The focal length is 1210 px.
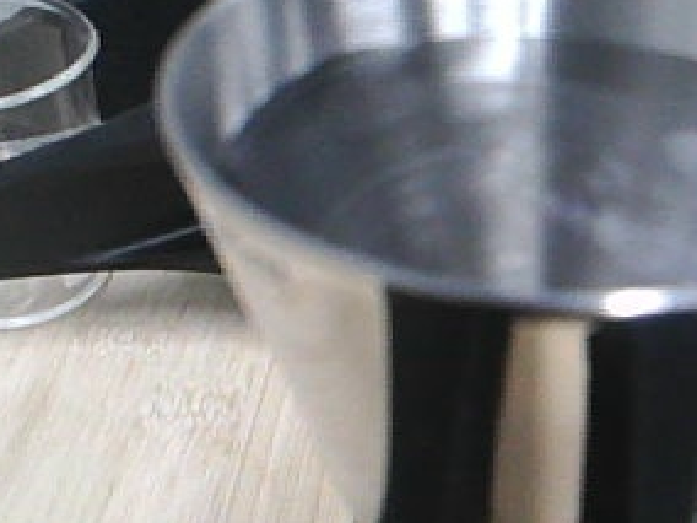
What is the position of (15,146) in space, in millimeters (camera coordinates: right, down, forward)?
(-67, -24, 259)

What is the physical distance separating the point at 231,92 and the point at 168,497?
0.177 m

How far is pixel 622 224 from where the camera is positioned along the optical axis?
0.090 metres

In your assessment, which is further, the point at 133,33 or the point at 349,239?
the point at 133,33

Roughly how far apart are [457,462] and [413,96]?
0.109 feet

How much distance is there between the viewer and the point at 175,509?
9.59 inches

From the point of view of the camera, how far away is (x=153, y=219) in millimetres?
257

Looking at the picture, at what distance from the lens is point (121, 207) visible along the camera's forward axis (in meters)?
0.254

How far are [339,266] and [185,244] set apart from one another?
206mm

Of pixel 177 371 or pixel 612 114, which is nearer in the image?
pixel 612 114

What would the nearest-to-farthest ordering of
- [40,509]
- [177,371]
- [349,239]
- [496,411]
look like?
[496,411] < [349,239] < [40,509] < [177,371]

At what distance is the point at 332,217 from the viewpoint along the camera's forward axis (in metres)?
0.088

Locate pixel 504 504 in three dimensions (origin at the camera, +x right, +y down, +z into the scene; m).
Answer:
(0.009, 0.014, 0.069)

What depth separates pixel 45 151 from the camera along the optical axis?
250 millimetres

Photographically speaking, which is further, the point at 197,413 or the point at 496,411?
the point at 197,413

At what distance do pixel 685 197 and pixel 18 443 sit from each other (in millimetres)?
197

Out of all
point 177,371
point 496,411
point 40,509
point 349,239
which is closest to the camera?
point 496,411

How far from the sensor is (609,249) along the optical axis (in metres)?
0.090

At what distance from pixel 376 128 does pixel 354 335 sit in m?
0.031

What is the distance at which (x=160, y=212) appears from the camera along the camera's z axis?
0.256 metres

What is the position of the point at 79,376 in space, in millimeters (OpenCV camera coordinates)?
(-57, 25, 273)

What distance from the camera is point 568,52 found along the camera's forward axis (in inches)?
3.54
